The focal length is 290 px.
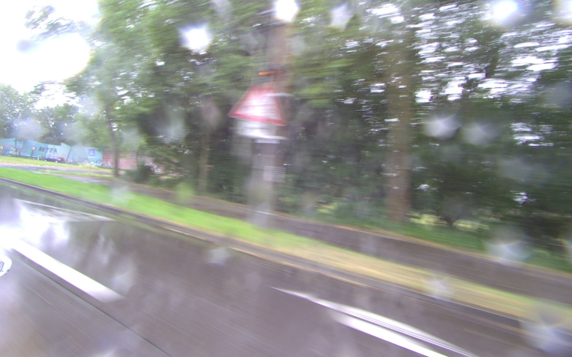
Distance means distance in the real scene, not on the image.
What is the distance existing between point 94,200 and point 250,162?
7.26 meters

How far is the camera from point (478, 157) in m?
9.68

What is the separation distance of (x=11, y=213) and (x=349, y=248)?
28.4ft

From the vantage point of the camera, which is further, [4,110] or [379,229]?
[4,110]

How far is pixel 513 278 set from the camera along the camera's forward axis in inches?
272

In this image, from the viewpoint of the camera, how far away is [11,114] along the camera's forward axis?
73163mm

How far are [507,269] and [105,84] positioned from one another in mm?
18133

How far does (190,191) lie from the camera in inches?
762

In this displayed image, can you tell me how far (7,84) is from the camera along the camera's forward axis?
74.8m

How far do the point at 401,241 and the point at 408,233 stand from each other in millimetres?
564

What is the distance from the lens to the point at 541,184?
8.79m

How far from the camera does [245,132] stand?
7708 mm

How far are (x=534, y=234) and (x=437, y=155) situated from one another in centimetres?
765

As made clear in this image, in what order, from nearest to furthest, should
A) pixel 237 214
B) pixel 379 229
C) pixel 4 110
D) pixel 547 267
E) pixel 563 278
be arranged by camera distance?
1. pixel 563 278
2. pixel 547 267
3. pixel 379 229
4. pixel 237 214
5. pixel 4 110

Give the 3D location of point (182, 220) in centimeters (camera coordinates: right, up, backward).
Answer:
(-298, -95, -839)

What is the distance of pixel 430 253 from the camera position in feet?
28.8

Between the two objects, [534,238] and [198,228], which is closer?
[198,228]

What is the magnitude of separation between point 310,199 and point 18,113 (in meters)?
98.3

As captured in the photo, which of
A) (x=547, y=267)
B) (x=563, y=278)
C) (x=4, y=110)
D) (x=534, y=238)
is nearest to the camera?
(x=563, y=278)

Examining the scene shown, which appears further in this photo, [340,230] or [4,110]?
[4,110]

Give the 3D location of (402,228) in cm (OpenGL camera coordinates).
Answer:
(426, -147, -1084)

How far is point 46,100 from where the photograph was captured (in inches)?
943

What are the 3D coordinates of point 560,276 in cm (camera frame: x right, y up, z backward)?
(704, -224, -758)
